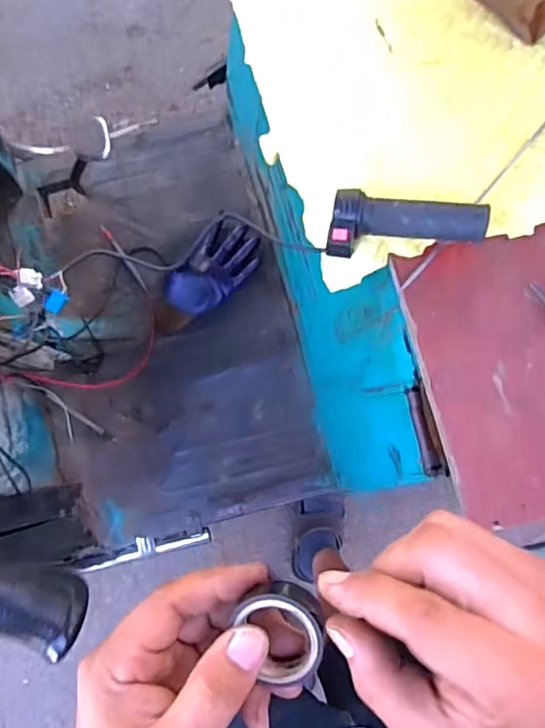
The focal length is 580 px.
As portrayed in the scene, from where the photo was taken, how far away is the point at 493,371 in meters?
0.58

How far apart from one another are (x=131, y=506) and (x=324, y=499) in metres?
0.45

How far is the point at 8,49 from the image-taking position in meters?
1.46

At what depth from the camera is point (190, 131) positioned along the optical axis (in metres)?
1.11

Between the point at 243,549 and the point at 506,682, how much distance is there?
44.15 inches

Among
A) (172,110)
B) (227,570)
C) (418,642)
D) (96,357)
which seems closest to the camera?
(418,642)

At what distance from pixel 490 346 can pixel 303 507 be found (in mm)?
752

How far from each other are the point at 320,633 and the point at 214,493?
0.72 m

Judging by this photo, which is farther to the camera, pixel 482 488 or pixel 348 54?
pixel 348 54

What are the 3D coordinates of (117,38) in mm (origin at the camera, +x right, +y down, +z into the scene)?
(-376, -770, 1474)

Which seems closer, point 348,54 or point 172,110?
point 348,54

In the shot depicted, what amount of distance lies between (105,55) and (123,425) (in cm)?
98.5

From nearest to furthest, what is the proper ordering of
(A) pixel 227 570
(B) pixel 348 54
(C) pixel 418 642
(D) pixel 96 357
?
(C) pixel 418 642 → (A) pixel 227 570 → (B) pixel 348 54 → (D) pixel 96 357

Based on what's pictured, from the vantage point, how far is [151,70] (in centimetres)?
144.8

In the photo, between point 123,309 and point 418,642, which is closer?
point 418,642

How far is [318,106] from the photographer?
66.4 cm

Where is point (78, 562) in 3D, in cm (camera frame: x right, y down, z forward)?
(-32.1, 32.9, 91.8)

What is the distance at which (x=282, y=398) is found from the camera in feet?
3.23

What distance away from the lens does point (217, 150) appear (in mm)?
1083

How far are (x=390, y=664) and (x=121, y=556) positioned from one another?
0.79 m

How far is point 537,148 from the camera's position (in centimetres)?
61.3

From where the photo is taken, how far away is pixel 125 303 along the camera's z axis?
3.318ft

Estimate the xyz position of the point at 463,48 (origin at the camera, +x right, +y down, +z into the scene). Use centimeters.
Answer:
(19.2, -31.5, 64.0)
